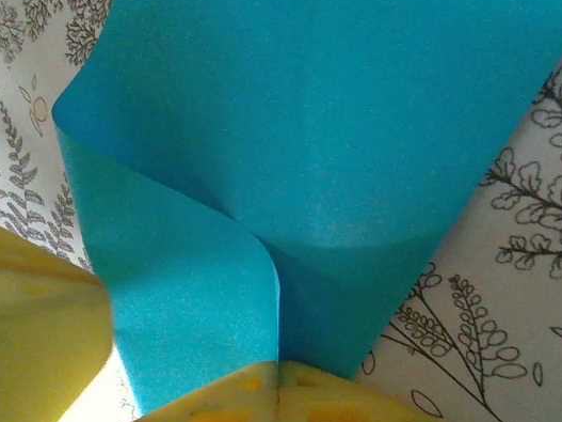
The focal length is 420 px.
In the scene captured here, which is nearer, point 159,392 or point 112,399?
point 159,392

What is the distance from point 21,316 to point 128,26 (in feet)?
0.24

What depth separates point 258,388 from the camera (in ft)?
0.25

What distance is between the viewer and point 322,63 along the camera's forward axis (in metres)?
0.08

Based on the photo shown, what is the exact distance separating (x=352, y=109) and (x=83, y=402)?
0.431 feet

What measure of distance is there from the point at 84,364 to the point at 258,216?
43mm

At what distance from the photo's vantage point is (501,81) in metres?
0.06

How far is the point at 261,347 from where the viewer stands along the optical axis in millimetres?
89

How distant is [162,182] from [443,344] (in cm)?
6.9

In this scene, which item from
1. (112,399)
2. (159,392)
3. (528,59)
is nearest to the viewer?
(528,59)

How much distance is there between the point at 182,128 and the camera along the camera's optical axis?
0.310ft

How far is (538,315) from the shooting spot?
66 mm

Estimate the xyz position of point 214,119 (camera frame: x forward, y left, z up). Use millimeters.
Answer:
(90, 14, 20)

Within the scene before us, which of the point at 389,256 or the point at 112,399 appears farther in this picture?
the point at 112,399

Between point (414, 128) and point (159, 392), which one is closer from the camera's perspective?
point (414, 128)

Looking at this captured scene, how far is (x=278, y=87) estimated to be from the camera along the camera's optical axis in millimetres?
82

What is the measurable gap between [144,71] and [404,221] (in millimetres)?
69

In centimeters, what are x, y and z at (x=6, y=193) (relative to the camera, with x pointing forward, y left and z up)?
(14.7, 9.9, 0.6)

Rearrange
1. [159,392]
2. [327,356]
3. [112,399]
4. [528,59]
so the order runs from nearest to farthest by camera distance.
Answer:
[528,59] < [327,356] < [159,392] < [112,399]

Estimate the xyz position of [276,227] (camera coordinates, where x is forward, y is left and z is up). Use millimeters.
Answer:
(85, 1, -3)

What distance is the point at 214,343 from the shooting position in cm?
9.5

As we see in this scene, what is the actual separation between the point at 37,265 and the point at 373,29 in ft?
0.24

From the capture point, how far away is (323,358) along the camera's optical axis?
0.08 meters
